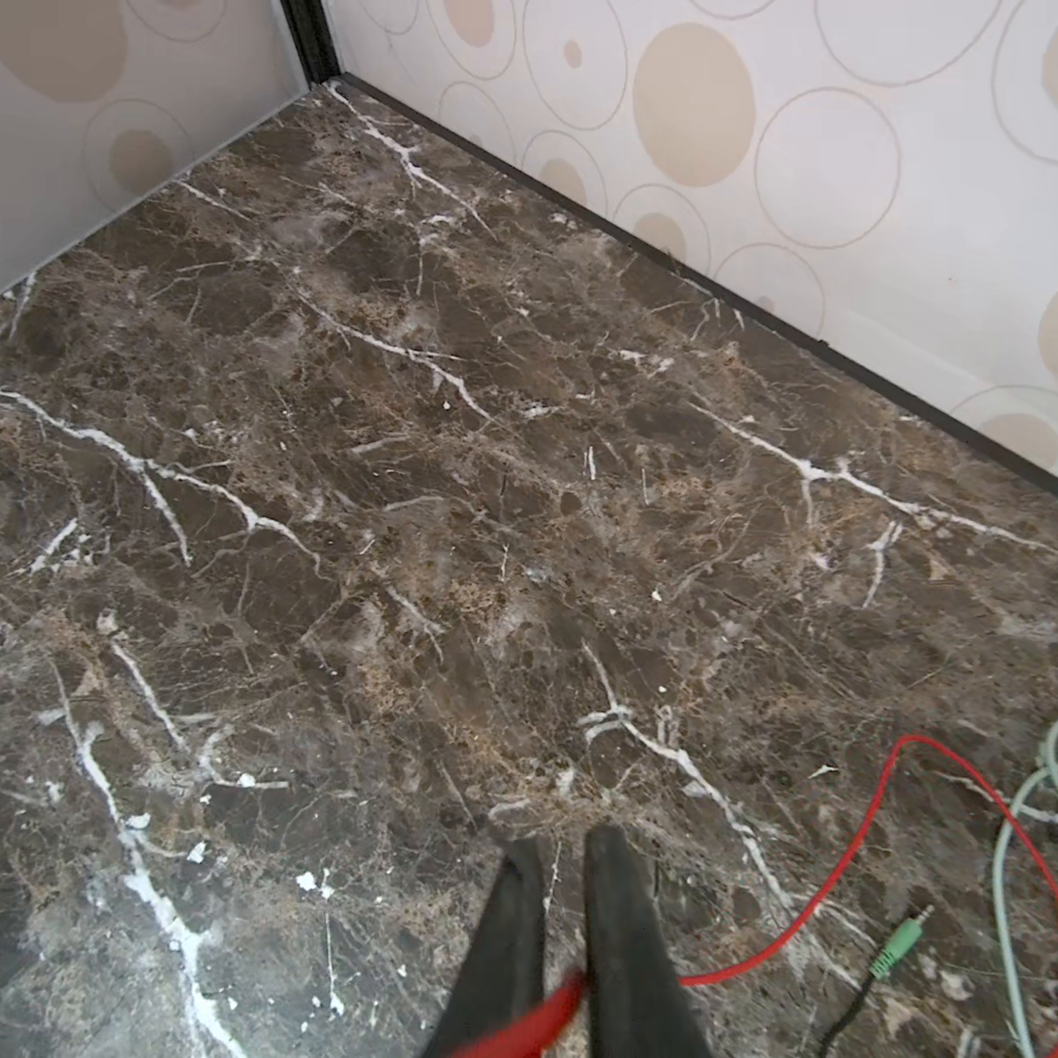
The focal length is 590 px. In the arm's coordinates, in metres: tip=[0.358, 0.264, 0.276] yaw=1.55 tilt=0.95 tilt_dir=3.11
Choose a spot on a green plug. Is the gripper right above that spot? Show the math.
Green plug: at (905, 938)
Where the gripper would land: (553, 858)
Gap right in the image ≈ 0.185 m
Gap up in the image ≈ -0.035 m
Image right, in the arm's axes = (cos(yaw), sin(yaw)) = (cos(1.55), sin(1.55)) = (0.021, 1.000)
Image up, in the arm's axes = (-sin(yaw), cos(yaw)) = (-1.000, 0.021)
Move = gap right × image right + gap up × image up = 0.185 × (0.021, 1.000) + (-0.035) × (-1.000, 0.021) = (0.039, 0.184) m
Target = tip + move = (0.358, 0.264) + (0.039, 0.184) = (0.397, 0.448) m
Distance to move = √(0.039² + 0.184²) = 0.188 m
Lined up (within 0.02 m)? 0.188 ≥ 0.02, so no
